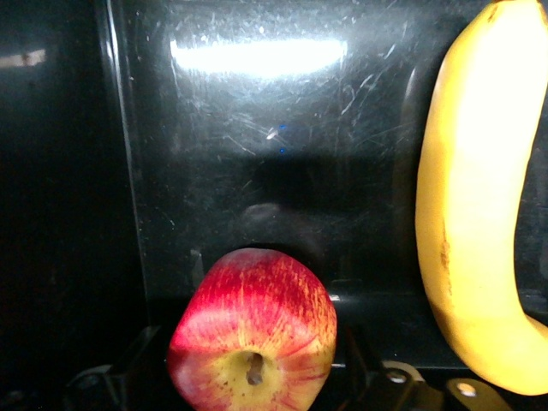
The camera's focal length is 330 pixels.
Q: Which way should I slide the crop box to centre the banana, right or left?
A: right
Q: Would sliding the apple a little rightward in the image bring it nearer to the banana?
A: yes
